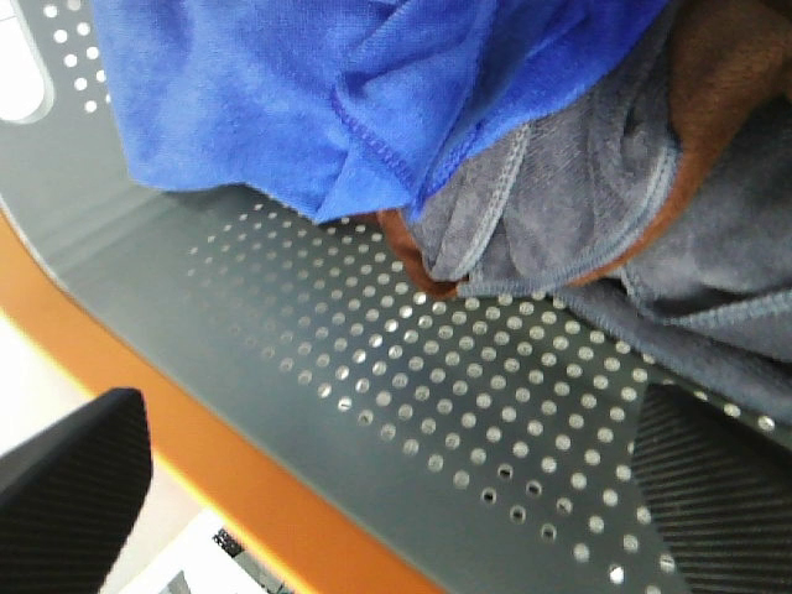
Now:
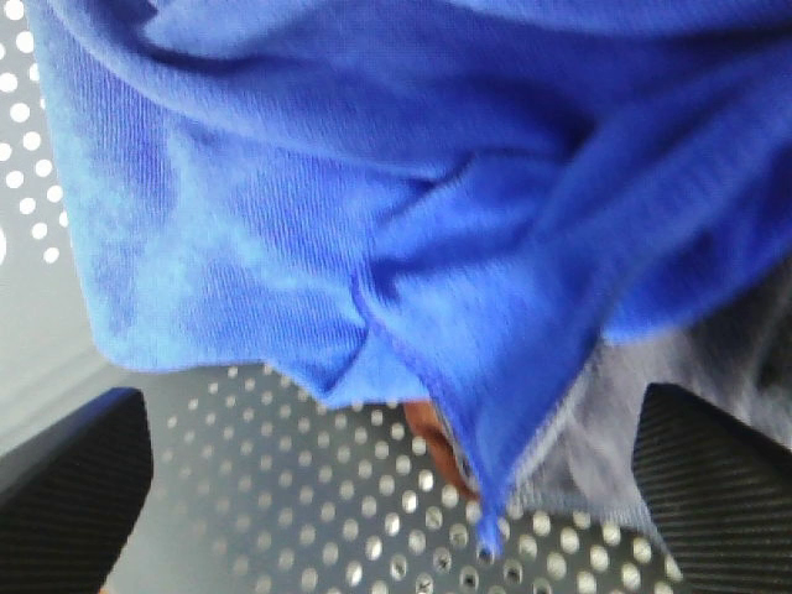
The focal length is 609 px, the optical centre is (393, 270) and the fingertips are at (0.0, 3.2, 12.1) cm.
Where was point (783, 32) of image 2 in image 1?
out of view
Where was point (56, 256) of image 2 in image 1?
[95, 108]
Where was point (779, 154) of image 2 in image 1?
out of view
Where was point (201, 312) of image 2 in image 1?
[214, 135]
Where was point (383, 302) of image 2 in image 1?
[354, 100]
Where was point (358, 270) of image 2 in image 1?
[336, 82]
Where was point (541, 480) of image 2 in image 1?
[490, 273]
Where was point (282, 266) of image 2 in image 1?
[278, 90]
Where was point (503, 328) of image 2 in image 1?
[442, 104]
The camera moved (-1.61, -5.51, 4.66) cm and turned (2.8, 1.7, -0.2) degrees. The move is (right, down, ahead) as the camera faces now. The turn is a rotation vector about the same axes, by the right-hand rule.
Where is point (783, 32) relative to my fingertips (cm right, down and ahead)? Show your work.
In image 1: out of view, so can't triangulate
Depth ≈ 11.0 cm
Right of the camera = (x − centre x) × depth ÷ focal length = (783 − 393) × 11.0 ÷ 609 = 7.0 cm
Down from the camera = (y − centre y) × depth ÷ focal length = (32 − 270) × 11.0 ÷ 609 = -4.3 cm
Offset = (right, down, depth) − fingertips = (7.0, -4.3, 11.0) − (0.0, 3.2, 12.1) = (7.0, -7.5, -1.1) cm
Between the fingers? no
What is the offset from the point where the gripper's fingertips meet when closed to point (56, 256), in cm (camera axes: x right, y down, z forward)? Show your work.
In image 1: (95, 108)
Lens distortion: small
Corrected for the turn = (95, 108) rotated by (-2.8, -1.7, 0.2) degrees = (76, 136)
Parallax in y = 136 − 256 = -120 px
Pixels from centre = 136 − 270 = -134 px
Depth = (focal length × move down − pixels from centre × move ahead) ÷ parallax = (609 × (-5.51) − (-134) × 4.66) ÷ (-120) = (-3355.59 − (-624.44)) ÷ (-120) = -2731.15 ÷ (-120) = 22.8 cm
Right of the camera = (x − centre x) × depth ÷ focal length = (56 − 393) × 22.8 ÷ 609 = -12.6 cm
Down from the camera = (y − centre y) × depth ÷ focal length = (256 − 270) × 22.8 ÷ 609 = -0.5 cm
Offset = (right, down, depth) − fingertips = (-12.6, -0.5, 22.8) − (0.0, 3.2, 12.1) = (-12.6, -3.7, 10.7) cm
Between the fingers? no
